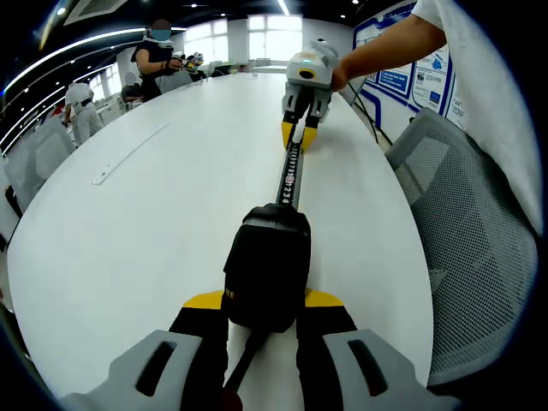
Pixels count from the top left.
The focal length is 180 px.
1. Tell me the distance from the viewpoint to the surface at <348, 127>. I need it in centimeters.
around 44.0 cm
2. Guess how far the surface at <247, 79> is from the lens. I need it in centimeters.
around 108.9 cm
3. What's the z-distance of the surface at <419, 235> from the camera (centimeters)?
around 20.3 cm
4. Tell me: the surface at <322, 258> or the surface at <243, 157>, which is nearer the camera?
the surface at <322, 258>
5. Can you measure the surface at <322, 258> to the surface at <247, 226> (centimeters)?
around 13.1 cm
